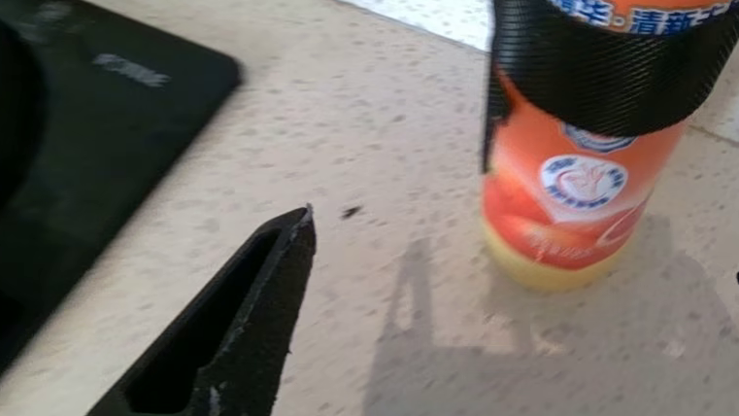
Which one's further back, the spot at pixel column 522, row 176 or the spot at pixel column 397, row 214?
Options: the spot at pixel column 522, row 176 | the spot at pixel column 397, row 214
the spot at pixel column 397, row 214
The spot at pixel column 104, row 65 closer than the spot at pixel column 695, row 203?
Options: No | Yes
No
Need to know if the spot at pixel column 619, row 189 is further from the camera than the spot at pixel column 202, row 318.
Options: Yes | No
Yes
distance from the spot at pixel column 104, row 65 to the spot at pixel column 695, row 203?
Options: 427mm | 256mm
256mm
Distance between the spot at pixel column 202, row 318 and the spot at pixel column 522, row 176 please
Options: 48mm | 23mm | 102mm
102mm
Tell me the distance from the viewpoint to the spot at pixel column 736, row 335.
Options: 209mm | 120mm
209mm
